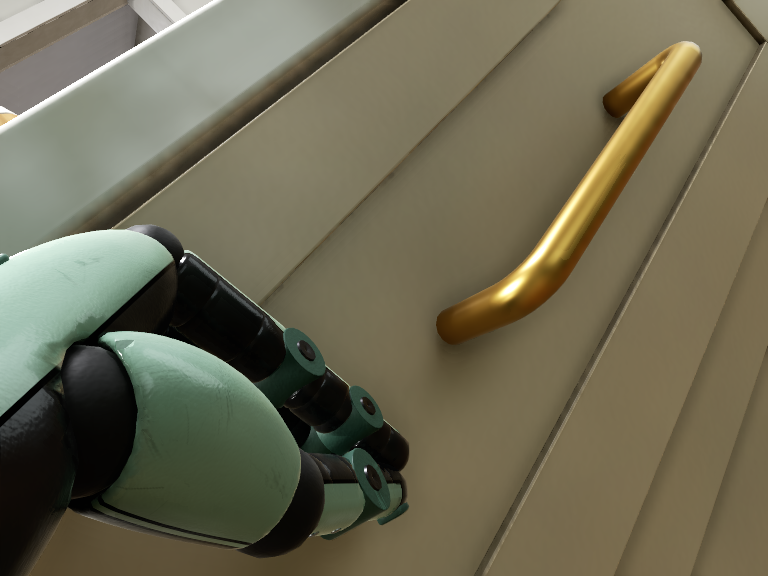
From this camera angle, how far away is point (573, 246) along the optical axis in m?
0.163

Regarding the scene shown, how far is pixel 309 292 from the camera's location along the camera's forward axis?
6.91 inches

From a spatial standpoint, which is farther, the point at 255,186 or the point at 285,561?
the point at 255,186

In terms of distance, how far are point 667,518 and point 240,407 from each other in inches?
7.87

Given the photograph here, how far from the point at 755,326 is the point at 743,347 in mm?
16

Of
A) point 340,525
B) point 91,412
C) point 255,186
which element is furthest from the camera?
point 255,186

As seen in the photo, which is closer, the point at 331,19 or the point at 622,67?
the point at 331,19

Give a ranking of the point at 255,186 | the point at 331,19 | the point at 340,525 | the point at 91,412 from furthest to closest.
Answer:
the point at 331,19 > the point at 255,186 > the point at 340,525 > the point at 91,412

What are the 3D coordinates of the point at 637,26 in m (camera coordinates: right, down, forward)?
(0.122, -0.126, 0.292)

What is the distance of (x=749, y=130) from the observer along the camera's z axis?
302 mm

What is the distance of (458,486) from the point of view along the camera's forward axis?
0.585 ft

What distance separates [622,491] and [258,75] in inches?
6.87

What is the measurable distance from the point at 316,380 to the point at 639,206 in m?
0.178

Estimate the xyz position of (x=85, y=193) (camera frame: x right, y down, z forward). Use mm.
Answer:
(-73, -23, 148)

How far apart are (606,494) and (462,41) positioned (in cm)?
16.8

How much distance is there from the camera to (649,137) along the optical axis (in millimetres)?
193

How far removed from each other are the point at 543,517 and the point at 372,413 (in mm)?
76

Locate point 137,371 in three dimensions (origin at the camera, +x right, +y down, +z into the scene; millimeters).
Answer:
(-30, 10, 75)

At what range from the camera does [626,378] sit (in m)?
0.215

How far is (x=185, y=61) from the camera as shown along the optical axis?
0.559ft

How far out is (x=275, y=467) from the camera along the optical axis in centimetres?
9.0

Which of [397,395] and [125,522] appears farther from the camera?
[397,395]

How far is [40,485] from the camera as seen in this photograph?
0.061m
